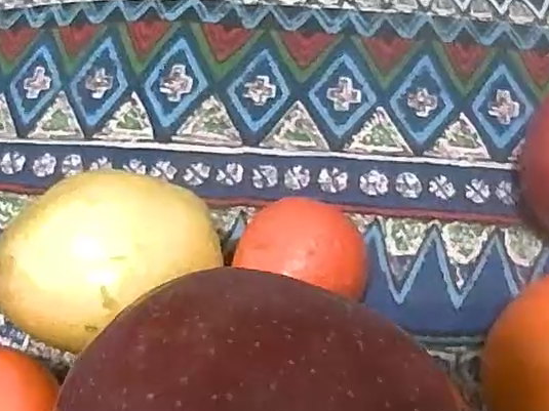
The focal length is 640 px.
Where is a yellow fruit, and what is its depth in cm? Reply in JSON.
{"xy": [104, 236], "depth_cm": 18.9}
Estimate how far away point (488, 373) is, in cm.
19.1
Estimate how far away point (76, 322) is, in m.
0.190
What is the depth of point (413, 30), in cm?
26.6
